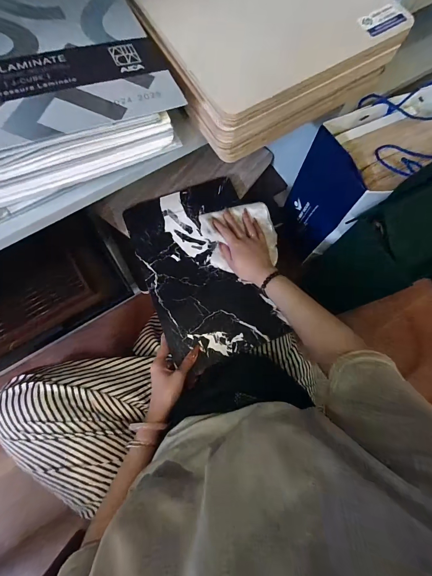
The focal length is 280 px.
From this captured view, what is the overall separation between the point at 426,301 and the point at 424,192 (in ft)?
1.400

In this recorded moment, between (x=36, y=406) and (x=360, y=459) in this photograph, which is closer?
(x=360, y=459)

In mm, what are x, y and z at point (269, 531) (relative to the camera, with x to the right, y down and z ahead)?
(37, 169, 197)

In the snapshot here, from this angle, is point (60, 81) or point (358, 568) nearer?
point (358, 568)

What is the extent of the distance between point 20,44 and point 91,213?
14.11 inches

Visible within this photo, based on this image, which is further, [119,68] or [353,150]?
[353,150]

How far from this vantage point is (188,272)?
0.564 m

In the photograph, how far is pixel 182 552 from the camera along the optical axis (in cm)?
21.2

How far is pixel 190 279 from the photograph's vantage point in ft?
1.831

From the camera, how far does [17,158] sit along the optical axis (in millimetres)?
247

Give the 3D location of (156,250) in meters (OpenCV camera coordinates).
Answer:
(-0.122, -0.076, 0.581)

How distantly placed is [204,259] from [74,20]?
37.7 cm

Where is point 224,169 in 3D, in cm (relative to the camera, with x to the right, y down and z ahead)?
(2.1, -27.5, 66.0)

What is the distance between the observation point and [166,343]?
1.711 ft

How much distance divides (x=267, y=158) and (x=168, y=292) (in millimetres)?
409

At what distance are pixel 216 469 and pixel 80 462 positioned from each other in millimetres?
296

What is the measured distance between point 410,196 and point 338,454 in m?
0.382

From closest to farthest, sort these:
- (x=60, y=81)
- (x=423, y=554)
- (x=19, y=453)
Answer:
(x=423, y=554) → (x=60, y=81) → (x=19, y=453)

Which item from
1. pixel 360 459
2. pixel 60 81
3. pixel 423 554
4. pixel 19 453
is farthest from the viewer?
pixel 19 453

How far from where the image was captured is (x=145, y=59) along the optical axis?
29.2 centimetres

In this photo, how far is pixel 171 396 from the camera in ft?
1.463

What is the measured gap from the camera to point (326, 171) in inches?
20.22

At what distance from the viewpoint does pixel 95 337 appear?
689mm
